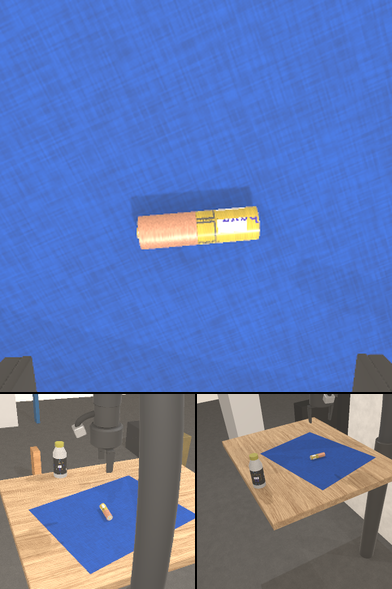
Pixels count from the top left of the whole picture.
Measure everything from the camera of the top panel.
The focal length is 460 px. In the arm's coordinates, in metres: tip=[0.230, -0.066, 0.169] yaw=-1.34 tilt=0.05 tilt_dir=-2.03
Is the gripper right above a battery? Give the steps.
Battery: at (198, 228)
Where the gripper would land: (184, 202)
Gap right in the image ≈ 0.007 m
Gap up in the image ≈ -0.009 m
Image right, in the arm's axes = (cos(yaw), sin(yaw)) = (cos(-1.34), sin(-1.34)) = (0.229, -0.973)
Image up, in the arm's axes = (-sin(yaw), cos(yaw)) = (0.973, 0.229)
Move = gap right · image right + gap up · image up = 0.007 · (0.229, -0.973) + (-0.009) · (0.973, 0.229) = (-0.007, -0.009) m
Target = tip + move = (0.230, -0.066) + (-0.007, -0.009) = (0.223, -0.075) m
Length of the move = √((-0.007)² + (-0.009)²) = 0.011 m
Lined up (within 0.02 m)? 0.011 < 0.02, so yes
